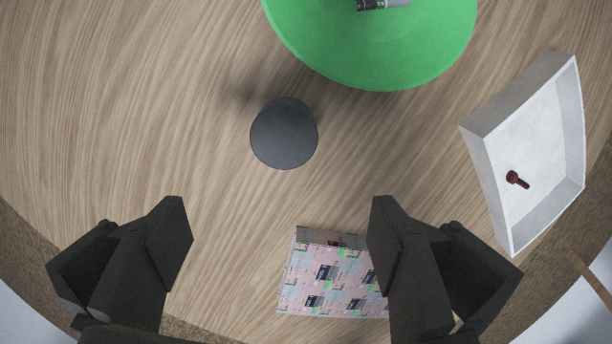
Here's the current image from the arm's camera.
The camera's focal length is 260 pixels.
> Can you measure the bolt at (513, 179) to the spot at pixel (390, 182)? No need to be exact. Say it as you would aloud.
fifteen centimetres
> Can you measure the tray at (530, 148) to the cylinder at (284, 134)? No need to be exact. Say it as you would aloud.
twenty-eight centimetres
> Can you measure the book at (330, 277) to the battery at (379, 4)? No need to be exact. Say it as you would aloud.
twenty-six centimetres
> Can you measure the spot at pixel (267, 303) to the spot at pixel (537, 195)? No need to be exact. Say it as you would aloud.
forty-one centimetres
